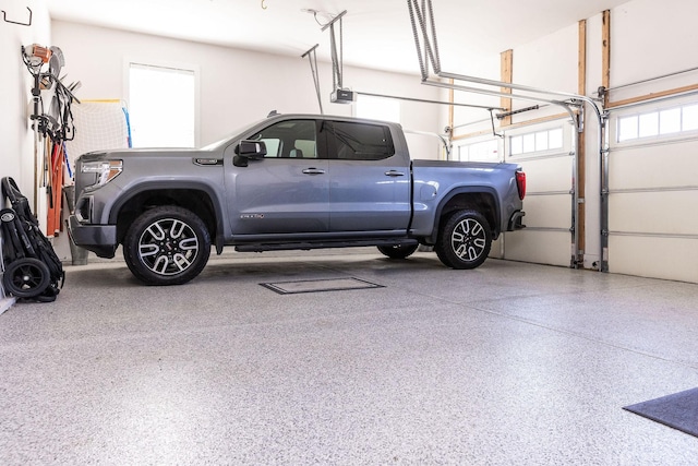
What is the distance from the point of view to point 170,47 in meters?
7.20

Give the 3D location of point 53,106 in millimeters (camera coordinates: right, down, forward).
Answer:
(-3500, -1501, 5762)

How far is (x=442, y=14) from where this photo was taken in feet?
21.0

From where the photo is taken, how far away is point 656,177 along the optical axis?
5.62 meters

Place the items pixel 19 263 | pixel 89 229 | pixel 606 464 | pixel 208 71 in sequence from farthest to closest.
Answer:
pixel 208 71 > pixel 89 229 > pixel 19 263 > pixel 606 464

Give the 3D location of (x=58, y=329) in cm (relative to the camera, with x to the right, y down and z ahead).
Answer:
(-169, 56, 283)

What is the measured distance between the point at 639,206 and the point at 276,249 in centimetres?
433

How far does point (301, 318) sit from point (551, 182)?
515 cm

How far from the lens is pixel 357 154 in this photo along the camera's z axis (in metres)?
5.23

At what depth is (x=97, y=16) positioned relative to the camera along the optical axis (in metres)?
6.40

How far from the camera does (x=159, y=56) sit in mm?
7148

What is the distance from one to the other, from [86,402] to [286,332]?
121cm

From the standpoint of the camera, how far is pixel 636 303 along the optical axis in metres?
3.92

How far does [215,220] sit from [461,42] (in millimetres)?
4885

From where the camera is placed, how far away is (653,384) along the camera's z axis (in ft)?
6.65

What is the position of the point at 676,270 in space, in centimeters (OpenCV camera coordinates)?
(365, 41, 541)

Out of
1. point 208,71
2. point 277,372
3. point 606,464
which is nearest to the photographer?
point 606,464

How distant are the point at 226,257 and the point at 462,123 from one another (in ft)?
15.5

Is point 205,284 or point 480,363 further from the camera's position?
point 205,284

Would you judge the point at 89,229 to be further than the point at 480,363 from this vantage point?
Yes

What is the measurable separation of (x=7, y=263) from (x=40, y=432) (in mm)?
2563

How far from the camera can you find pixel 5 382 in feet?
6.38

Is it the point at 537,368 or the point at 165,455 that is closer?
the point at 165,455
